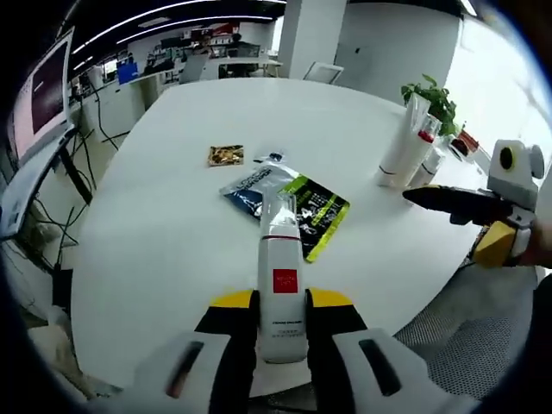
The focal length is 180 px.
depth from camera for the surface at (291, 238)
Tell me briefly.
Depth: 11.9 cm.
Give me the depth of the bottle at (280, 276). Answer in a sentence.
It's 10.2 cm away.
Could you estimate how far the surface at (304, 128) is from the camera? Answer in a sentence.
That's 43.3 cm.
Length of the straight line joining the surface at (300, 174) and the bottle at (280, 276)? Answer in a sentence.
It's about 22.3 cm.
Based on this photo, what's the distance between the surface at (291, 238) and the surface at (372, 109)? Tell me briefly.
Approximately 89.9 cm.
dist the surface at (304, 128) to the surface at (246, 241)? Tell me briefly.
About 34.2 cm.
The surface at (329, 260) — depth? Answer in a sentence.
I'd say 21.0 cm.
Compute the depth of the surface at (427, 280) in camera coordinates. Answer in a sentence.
The depth is 19.4 cm.
